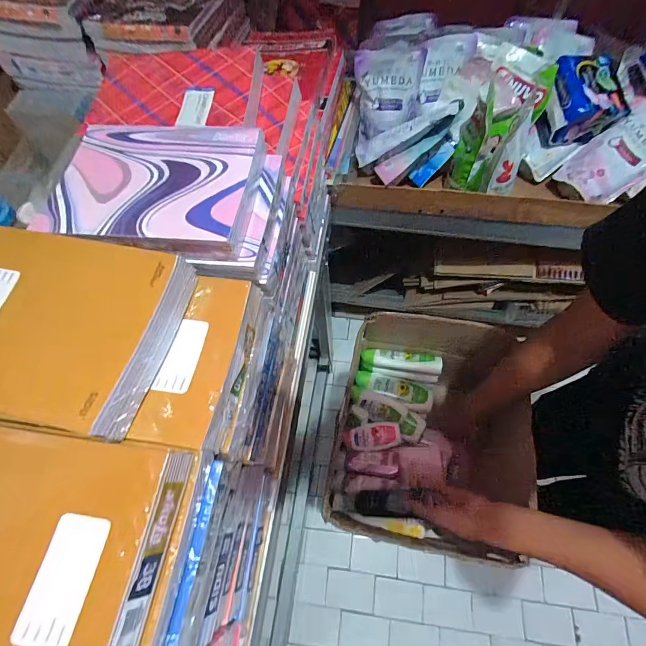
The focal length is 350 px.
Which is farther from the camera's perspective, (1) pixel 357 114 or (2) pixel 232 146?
(1) pixel 357 114

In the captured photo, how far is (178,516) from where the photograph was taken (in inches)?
10.94

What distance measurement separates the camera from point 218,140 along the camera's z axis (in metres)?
0.399

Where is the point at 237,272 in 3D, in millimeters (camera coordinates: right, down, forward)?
(-88, -53, 370)

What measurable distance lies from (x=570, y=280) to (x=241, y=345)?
86.9 cm

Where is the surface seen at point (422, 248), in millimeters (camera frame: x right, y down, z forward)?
(282, -211, 979)

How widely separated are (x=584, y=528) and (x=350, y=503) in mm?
376

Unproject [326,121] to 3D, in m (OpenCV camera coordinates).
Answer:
(0.008, -0.379, 0.657)

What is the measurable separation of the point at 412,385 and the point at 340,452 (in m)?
0.211

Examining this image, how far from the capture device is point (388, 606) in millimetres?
1078

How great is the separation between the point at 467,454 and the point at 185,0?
1.019 meters

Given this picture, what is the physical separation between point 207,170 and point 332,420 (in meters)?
1.076

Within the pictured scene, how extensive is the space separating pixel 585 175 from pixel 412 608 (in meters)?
1.246

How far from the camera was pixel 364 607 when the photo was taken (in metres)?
1.080

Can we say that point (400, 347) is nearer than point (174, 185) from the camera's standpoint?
No

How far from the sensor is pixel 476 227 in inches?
29.45

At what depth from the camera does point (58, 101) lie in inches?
26.60

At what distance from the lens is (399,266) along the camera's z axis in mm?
1069

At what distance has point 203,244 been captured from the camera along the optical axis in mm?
346

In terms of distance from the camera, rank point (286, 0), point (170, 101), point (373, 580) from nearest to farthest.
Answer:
point (170, 101) → point (286, 0) → point (373, 580)

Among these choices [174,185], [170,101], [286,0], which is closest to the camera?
[174,185]

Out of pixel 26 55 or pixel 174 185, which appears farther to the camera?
pixel 26 55

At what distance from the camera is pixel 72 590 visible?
0.236 meters
